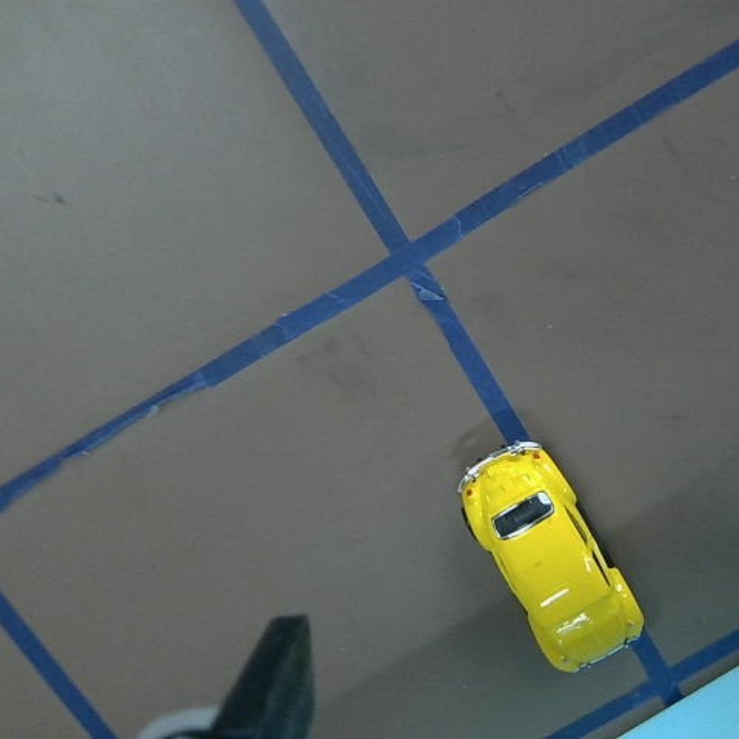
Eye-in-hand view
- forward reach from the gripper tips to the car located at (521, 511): 0.138 m
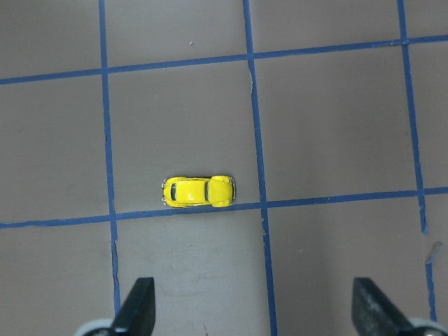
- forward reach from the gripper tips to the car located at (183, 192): 0.316 m
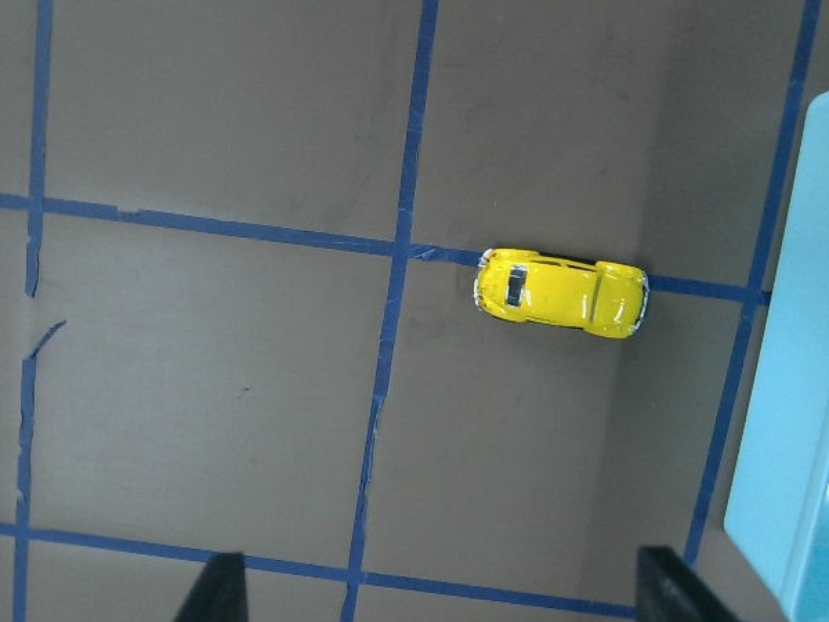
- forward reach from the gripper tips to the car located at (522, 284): 0.256 m
